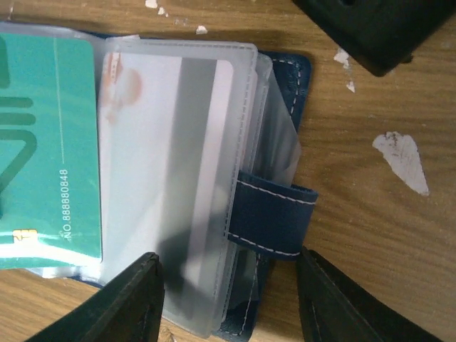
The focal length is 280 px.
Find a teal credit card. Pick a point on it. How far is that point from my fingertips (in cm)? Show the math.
Where the fingertips would meet: at (230, 267), depth ≈ 9.6 cm
Teal credit card: at (50, 178), depth ≈ 10.3 cm
Forward = object depth - fingertip depth = 10.3 - 9.6 = 0.7 cm
Right of the fingertips ≈ -6.7 cm
Down from the fingertips ≈ -3.1 cm
Total distance = √(forward² + right² + down²) = √(0.7² + (-6.7)² + (-3.1)²) = 7.4 cm
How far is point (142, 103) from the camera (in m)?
0.10
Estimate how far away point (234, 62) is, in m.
0.08
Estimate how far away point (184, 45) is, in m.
0.09
